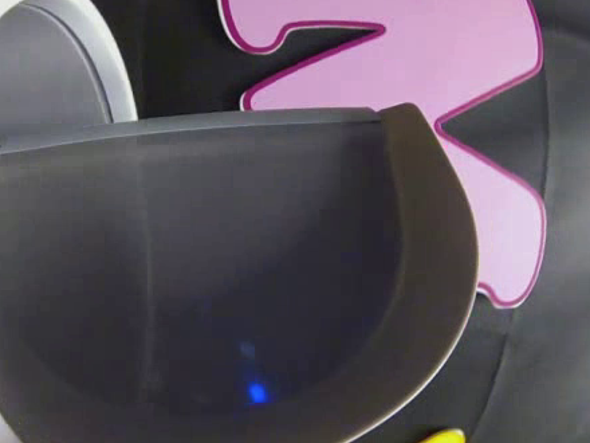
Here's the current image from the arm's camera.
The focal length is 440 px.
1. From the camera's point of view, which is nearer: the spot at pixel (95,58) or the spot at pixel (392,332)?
The spot at pixel (392,332)
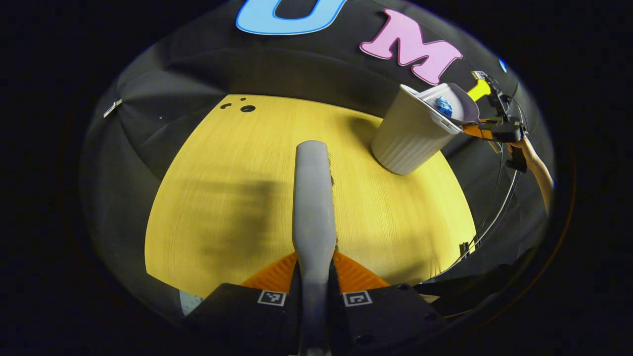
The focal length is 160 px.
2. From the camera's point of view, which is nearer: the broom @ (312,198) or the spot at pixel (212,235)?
The broom @ (312,198)
